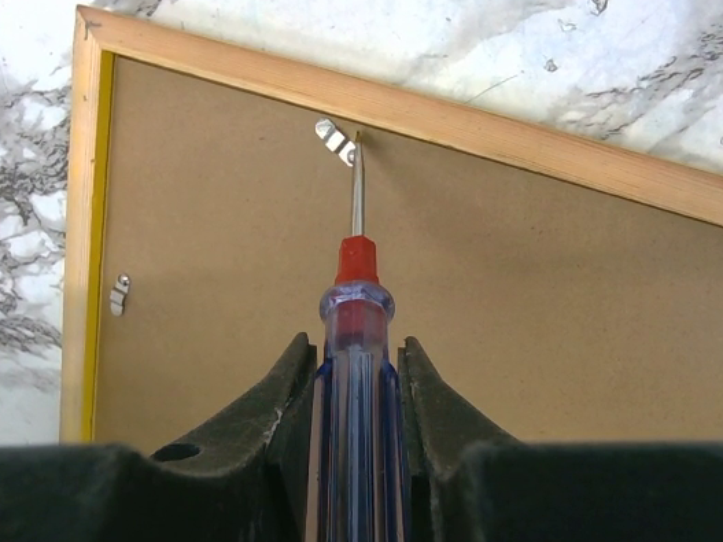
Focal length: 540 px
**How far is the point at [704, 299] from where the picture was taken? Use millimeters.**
183 mm.

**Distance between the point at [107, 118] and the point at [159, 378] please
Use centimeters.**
13 cm.

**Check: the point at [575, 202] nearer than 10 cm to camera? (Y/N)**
N.

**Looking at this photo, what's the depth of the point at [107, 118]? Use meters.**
0.25 m.

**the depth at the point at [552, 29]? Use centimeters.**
19 cm.

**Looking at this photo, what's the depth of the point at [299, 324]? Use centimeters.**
24 cm.

